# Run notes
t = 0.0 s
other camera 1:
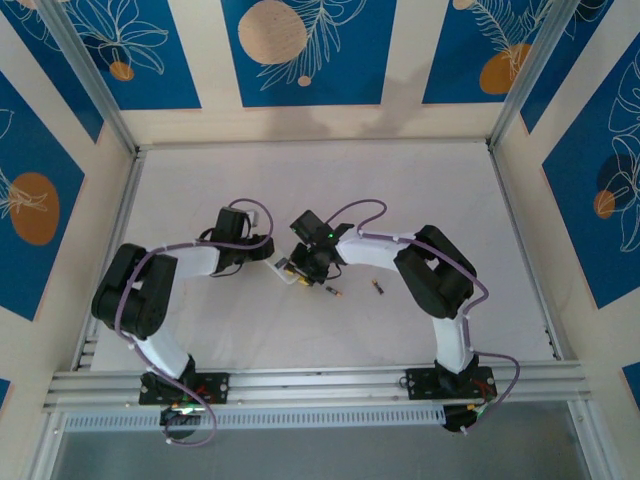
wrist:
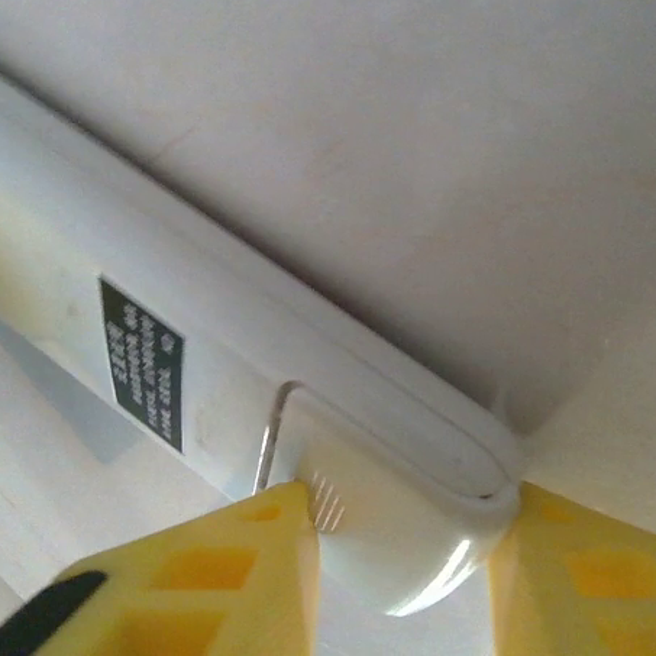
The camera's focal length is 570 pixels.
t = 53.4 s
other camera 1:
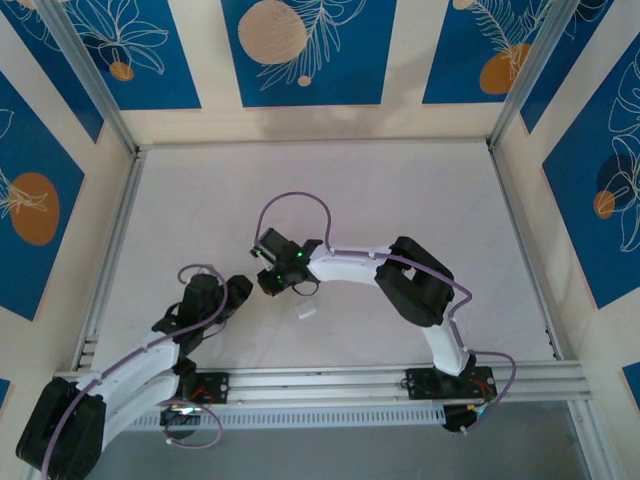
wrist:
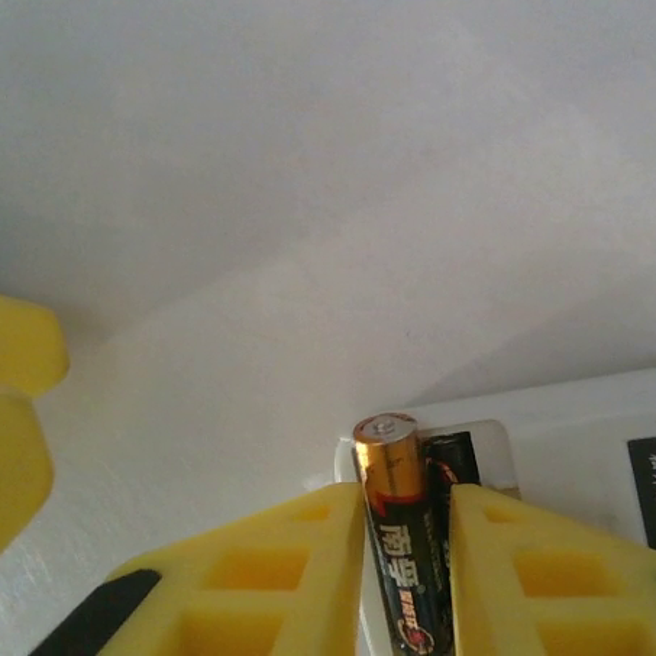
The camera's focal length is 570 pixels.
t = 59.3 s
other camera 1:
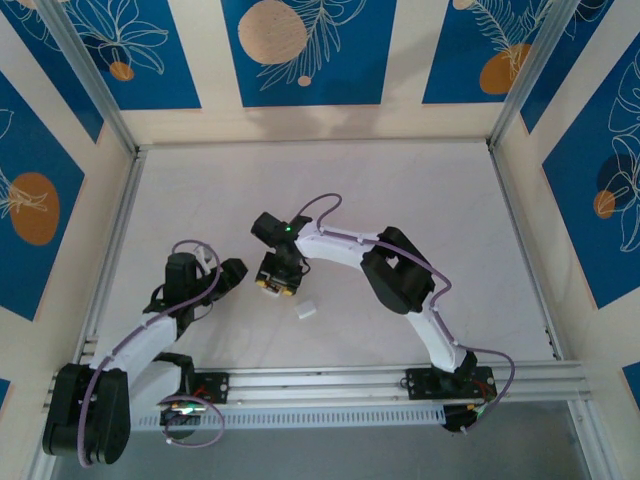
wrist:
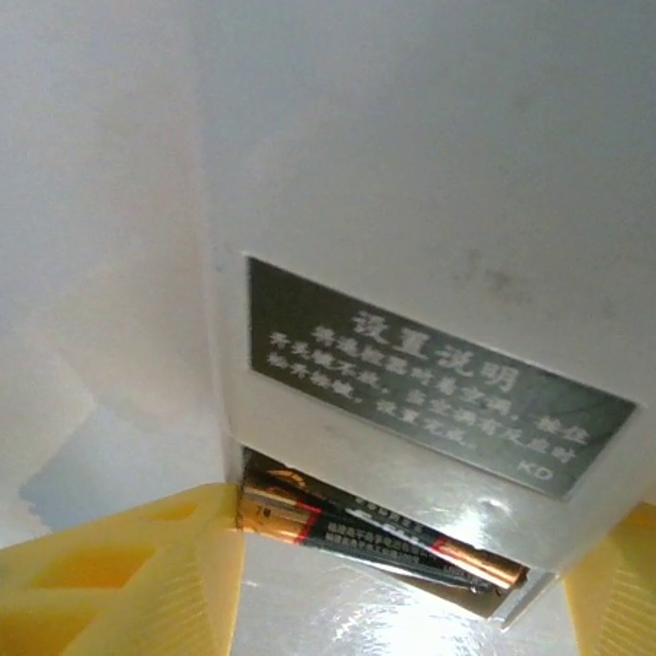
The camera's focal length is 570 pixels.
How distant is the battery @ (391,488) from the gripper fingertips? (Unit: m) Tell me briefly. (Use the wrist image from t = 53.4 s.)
Something like 0.007 metres.

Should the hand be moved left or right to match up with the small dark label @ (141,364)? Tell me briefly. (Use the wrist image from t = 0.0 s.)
Left for the small dark label @ (141,364).

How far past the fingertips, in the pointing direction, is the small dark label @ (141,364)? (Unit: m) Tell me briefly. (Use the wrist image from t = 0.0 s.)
Roughly 0.011 metres ahead of the tips.

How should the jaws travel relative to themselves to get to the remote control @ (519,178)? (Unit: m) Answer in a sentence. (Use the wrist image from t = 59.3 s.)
Shift 0.007 metres to the right, 0.062 metres up and 0.029 metres back.

